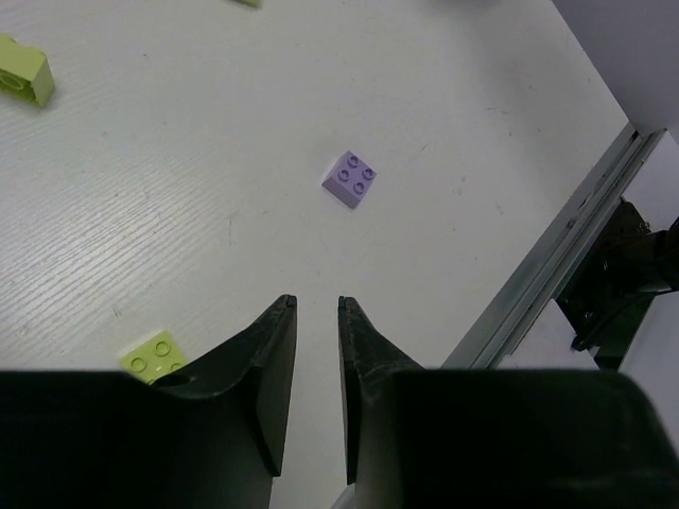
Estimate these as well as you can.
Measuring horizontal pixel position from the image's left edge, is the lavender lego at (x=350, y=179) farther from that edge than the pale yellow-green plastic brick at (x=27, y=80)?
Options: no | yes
yes
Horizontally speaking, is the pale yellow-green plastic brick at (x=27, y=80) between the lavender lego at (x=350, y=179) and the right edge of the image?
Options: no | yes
no
